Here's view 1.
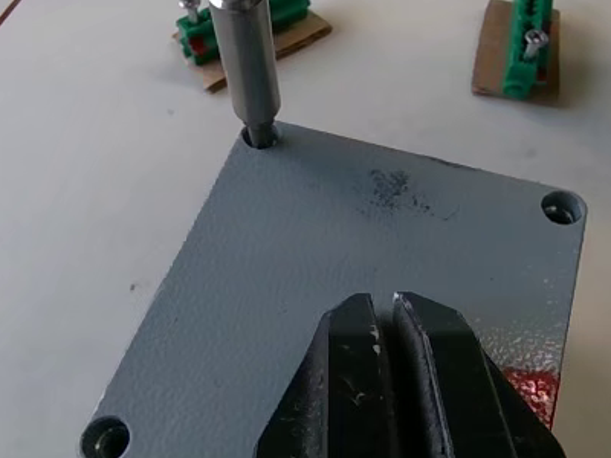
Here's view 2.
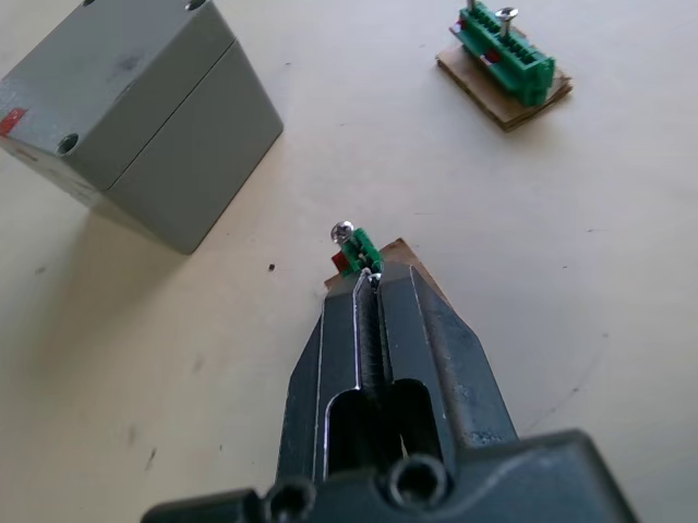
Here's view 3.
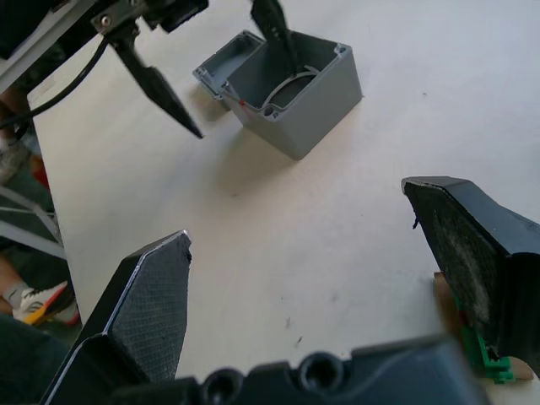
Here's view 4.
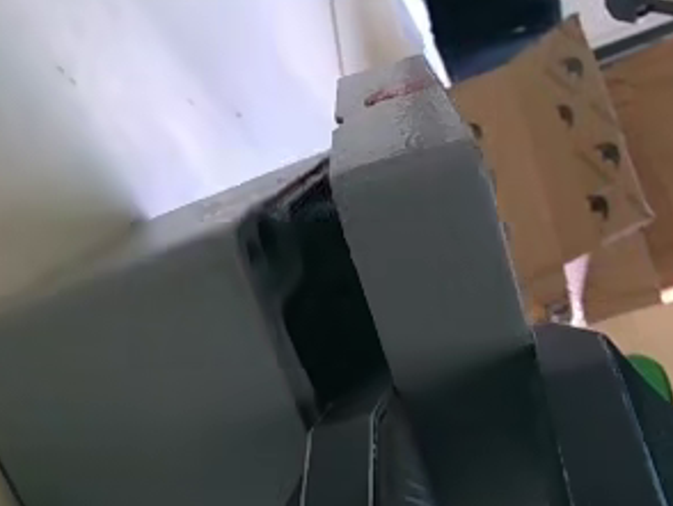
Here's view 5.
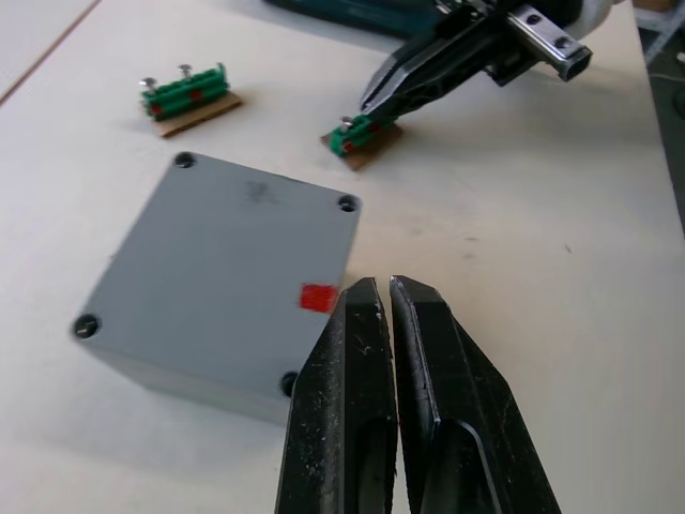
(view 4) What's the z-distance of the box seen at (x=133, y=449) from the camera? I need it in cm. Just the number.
10.3
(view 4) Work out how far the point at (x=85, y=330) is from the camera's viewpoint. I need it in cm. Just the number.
10.0
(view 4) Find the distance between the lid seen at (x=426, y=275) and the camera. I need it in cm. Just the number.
9.1
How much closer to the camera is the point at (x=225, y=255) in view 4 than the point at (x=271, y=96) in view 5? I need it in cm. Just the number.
15.8
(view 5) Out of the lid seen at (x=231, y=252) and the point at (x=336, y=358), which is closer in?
point at (x=336, y=358)
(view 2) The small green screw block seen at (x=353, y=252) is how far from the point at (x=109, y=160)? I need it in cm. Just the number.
7.4
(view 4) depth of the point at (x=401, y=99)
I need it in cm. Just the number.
12.4
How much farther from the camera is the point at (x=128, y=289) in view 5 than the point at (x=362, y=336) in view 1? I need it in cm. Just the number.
4.7
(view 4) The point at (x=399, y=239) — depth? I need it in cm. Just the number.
9.0
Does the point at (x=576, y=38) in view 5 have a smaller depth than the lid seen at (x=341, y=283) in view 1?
nope
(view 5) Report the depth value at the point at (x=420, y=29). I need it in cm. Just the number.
28.1
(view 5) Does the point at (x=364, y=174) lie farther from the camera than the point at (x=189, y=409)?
yep
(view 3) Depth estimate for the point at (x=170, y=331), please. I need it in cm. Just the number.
8.1
